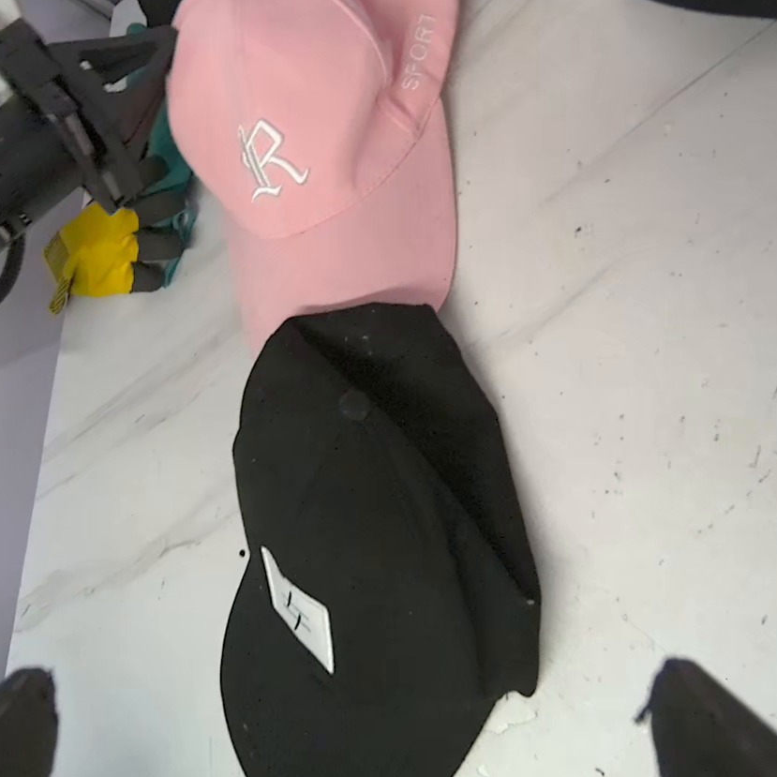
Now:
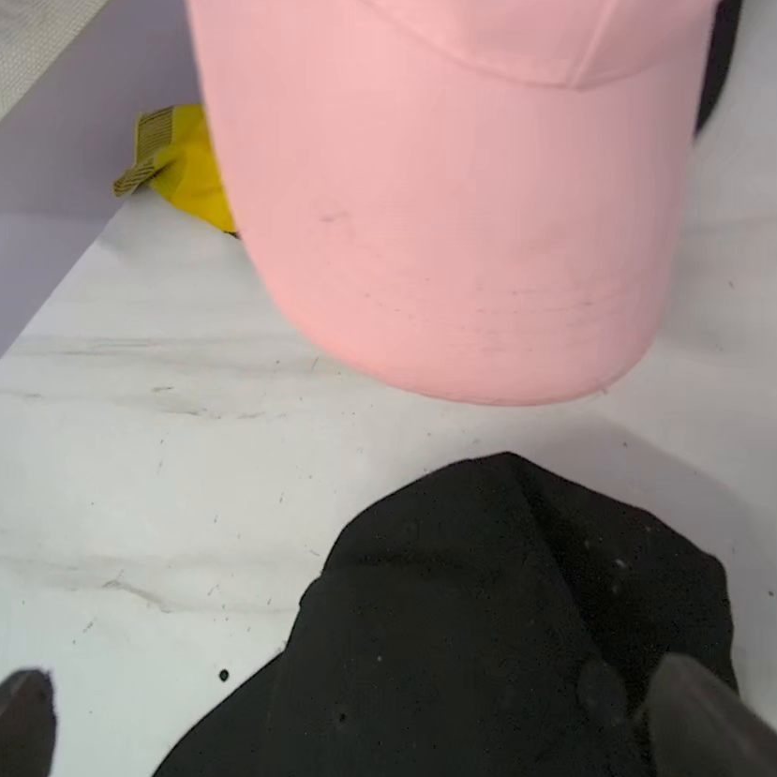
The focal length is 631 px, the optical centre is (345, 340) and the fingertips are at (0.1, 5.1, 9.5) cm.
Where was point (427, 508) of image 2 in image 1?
[258, 375]
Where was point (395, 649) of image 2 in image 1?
[265, 455]
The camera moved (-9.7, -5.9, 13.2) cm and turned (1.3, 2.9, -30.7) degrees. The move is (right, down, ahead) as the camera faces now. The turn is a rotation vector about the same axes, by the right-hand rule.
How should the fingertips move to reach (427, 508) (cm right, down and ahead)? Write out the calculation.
In image 1: (258, 375)
Lens distortion: small
Corrected for the turn = (258, 375) rotated by (-1.3, -2.9, 30.7) degrees = (217, 331)
Parallax in x = 217 - 427 = -210 px
Pixels from centre = 217 - 345 = -128 px
Depth = (focal length · move right - pixels from centre · move ahead) / parallax = (631 · (-9.7) - (-128) · 13.2) / (-210) = (-6120.7 - (-1689.6)) / (-210) = -4431.1 / (-210) = 21.1 cm
Right of the camera ≈ 2.8 cm
Down from the camera ≈ 5.2 cm
Offset = (right, down, depth) - fingertips = (2.8, 5.2, 21.1) - (0.1, 5.1, 9.5) = (2.7, 0.1, 11.6) cm
If I closed now, would that point be between the fingertips? no
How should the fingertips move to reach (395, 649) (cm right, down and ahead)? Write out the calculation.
In image 1: (265, 455)
Lens distortion: small
Corrected for the turn = (265, 455) rotated by (-1.3, -2.9, 30.7) degrees = (181, 404)
Parallax in y = 404 - 649 = -245 px
Pixels from centre = 404 - 340 = 64 px
Depth = (focal length · move down - pixels from centre · move ahead) / parallax = (631 · (-5.9) - 64 · 13.2) / (-245) = (-3722.9 - 844.8) / (-245) = -4567.7 / (-245) = 18.6 cm
Right of the camera ≈ 1.5 cm
Down from the camera ≈ 8.5 cm
Offset = (right, down, depth) - fingertips = (1.5, 8.5, 18.6) - (0.1, 5.1, 9.5) = (1.4, 3.4, 9.1) cm
If I closed now, would that point be between the fingertips? no
